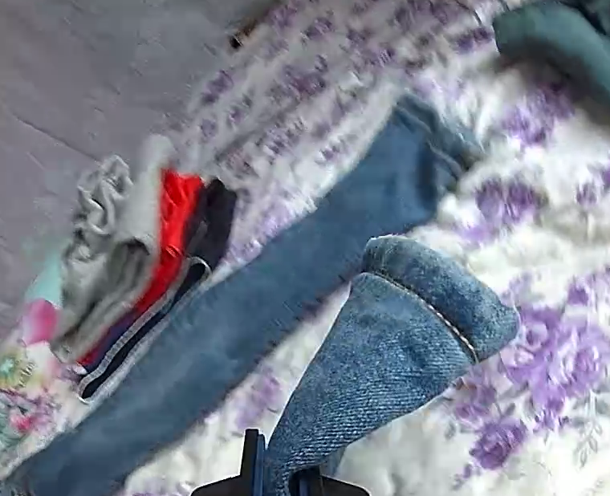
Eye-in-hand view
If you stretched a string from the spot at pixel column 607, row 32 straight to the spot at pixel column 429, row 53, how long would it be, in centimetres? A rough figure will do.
22 cm
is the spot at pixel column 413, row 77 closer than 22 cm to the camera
No
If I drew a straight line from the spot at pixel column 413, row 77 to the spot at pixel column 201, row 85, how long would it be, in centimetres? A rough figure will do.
46 cm
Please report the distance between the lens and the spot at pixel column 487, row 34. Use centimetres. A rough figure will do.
38 cm
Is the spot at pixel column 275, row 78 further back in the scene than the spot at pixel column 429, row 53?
Yes
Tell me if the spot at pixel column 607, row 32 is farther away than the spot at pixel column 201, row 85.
No
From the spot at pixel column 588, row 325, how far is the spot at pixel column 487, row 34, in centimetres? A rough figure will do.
33 cm
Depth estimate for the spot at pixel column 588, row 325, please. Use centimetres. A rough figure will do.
14 cm
